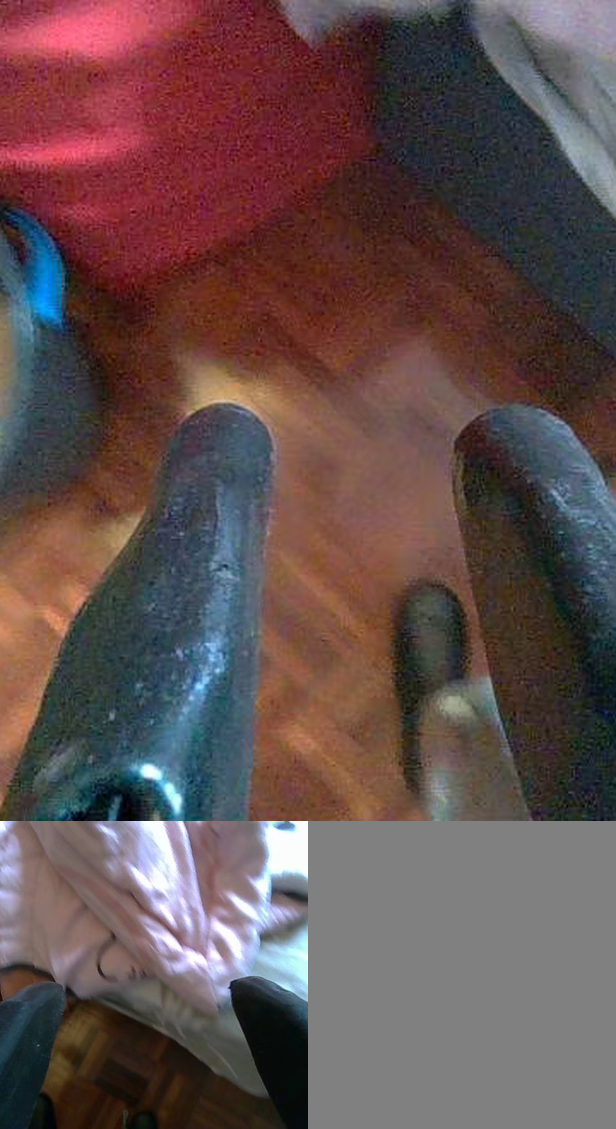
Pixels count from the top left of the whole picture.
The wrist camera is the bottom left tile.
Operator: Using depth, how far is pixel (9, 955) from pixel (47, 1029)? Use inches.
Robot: I get 9.9 in.
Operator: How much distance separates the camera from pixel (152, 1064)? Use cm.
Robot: The camera is 69.6 cm from pixel (152, 1064).
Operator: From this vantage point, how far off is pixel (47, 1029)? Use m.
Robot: About 0.081 m from the camera.
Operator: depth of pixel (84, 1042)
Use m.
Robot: Approximately 0.701 m.
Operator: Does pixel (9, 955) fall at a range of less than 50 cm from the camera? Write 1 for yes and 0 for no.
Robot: 1
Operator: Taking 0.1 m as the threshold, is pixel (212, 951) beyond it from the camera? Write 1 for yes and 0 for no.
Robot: 1
